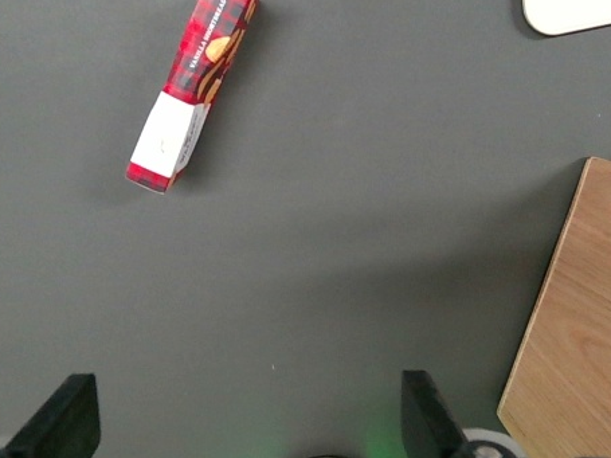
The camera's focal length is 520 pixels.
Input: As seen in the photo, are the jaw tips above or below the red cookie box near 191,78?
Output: In the photo, the jaw tips are below the red cookie box near 191,78.
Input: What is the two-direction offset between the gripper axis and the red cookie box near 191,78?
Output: It's 7.1 cm left and 11.7 cm up.
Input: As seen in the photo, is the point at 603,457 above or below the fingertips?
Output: In the photo, the point at 603,457 is below the fingertips.
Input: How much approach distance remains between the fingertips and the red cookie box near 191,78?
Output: 33.5 cm forward.
